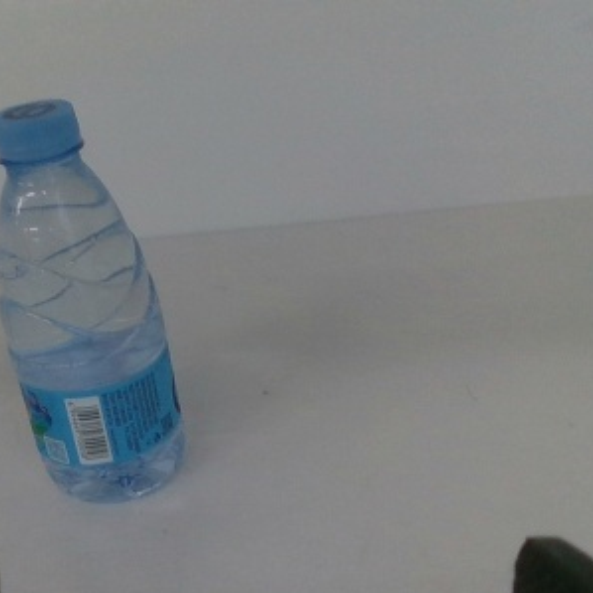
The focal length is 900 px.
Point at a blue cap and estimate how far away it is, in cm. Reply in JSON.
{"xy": [34, 127], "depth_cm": 31.5}
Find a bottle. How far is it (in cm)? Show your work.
Location: (82, 320)
Edges: (3, 321), (150, 282)
Apparent size = sqrt((150 - 3)^2 + (321 - 282)^2) = 152 px
Actual size ≈ 6.0 cm
Distance = focal length * actual size / apparent size = 900 * 6.0 / 152 = 35.5 cm
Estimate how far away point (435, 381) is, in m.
0.446
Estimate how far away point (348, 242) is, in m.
0.606
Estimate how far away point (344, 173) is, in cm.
62.3
